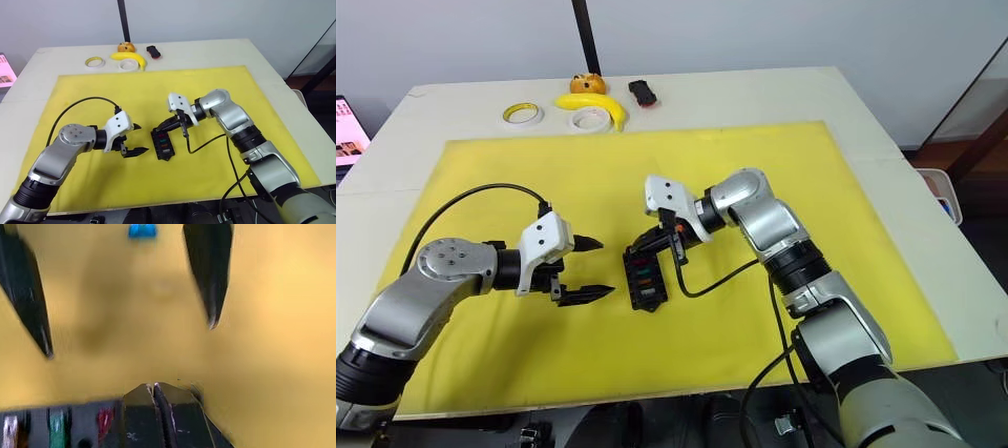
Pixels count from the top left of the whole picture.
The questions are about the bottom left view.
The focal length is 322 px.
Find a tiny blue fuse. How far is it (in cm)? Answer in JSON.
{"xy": [141, 229], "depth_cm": 20.7}
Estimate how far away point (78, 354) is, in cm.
16.5
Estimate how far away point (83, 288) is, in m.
0.189
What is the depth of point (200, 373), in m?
0.157
